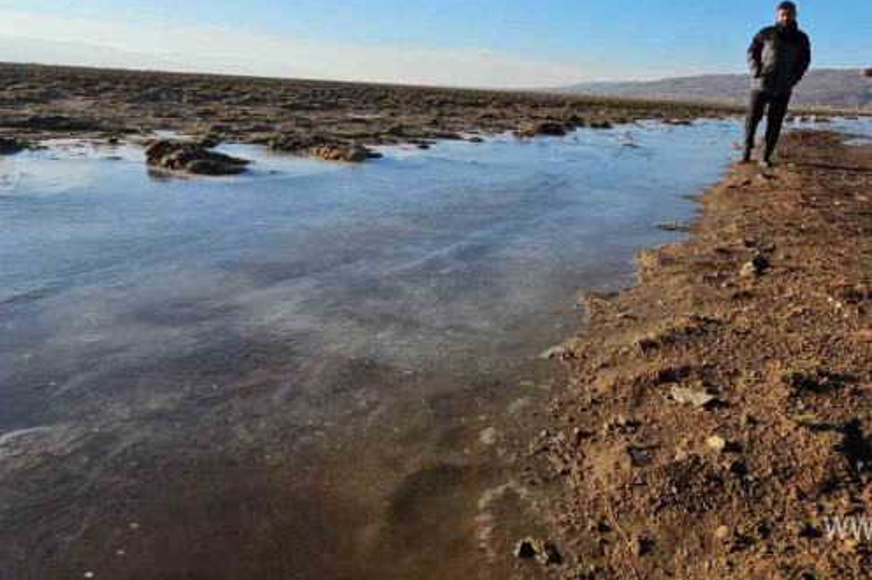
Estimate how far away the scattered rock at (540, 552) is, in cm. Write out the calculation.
Edge pixels: (514, 546), (561, 560)
Actual span ≈ 16.5 cm
Span in pixels = √((561 - 514)² + (560 - 546)²) = 49 px
Focal length ≈ 640 px
Depth = focal length · actual span / span in pixels = 640 · 16.5 / 49 = 215.5 cm
